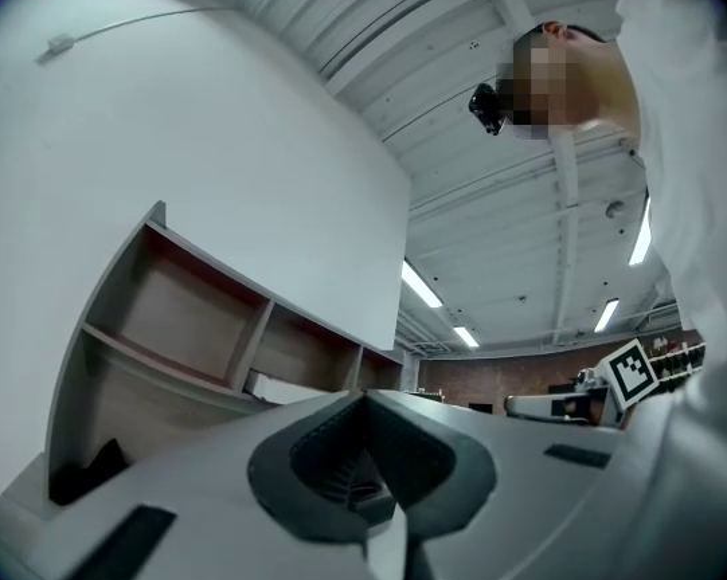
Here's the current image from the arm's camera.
- For this image, determine the depth of the surface at (298, 172).
[A] 1.2 feet [B] 2.3 feet [C] 4.1 feet
- B
- From the camera's point of view, which is nearer: the surface at (495, 250) or the surface at (504, 363)?
[A] the surface at (504, 363) [B] the surface at (495, 250)
- B
- distance the surface at (485, 359) and the surface at (504, 363)
[A] 1.4 feet [B] 0.7 feet
- A
- Depth comparison between the surface at (187, 210) and the surface at (485, 359): which is farther?
[A] the surface at (187, 210) [B] the surface at (485, 359)
- B
- depth check: the surface at (382, 357) beyond the surface at (487, 399)?
[A] Yes [B] No
- B
- Based on this photo, what's the distance between the surface at (487, 399) and the surface at (187, 210)?
[A] 16.2 feet [B] 9.1 feet
- A
- Please estimate how far the surface at (382, 357) lies from the surface at (495, 250).
[A] 1.7 feet [B] 6.5 feet [C] 3.3 feet [D] 0.8 feet
- B
